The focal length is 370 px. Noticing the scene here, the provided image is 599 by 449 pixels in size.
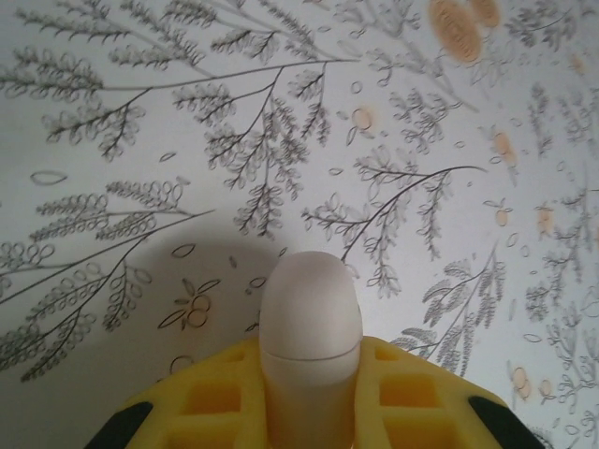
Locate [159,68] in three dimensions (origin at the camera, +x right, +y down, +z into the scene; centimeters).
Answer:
(-4.3, -4.7, 10.8)

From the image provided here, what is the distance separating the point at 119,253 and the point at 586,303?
23.5 cm

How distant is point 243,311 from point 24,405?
0.174 ft

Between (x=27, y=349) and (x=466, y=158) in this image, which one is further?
(x=466, y=158)

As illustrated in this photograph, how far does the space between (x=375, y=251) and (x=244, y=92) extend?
2.84 inches

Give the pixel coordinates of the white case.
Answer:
(311, 308)

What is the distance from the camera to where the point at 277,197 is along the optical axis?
0.390 ft

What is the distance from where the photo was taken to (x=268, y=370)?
0.224 ft

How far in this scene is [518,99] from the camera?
0.691 feet

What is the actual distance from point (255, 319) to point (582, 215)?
219 mm

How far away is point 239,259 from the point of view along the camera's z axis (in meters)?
0.11

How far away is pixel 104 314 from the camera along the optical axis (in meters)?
0.09

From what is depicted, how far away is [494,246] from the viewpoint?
0.559 ft

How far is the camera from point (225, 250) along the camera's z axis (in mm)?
107

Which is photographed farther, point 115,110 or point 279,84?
point 279,84

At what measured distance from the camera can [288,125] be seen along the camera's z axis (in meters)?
0.13

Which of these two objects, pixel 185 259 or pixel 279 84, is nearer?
pixel 185 259

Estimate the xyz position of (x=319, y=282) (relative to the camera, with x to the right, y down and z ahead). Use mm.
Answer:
(3, 11, 70)
